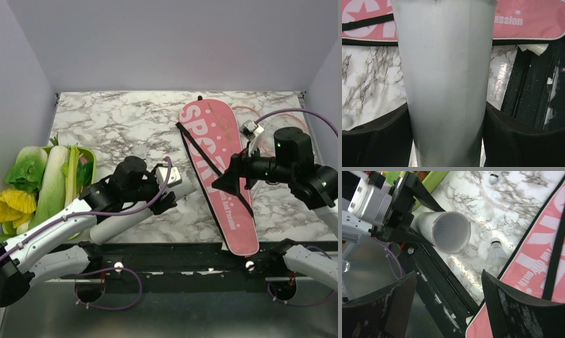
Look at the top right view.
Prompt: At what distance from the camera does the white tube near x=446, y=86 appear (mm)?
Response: 80 mm

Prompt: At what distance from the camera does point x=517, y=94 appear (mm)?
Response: 318 mm

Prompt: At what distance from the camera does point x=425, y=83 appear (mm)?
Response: 81 mm

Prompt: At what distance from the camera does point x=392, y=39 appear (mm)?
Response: 317 mm

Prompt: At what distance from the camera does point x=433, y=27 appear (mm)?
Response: 71 mm

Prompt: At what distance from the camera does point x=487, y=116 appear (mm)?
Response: 109 mm

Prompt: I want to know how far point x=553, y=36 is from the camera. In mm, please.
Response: 265 mm

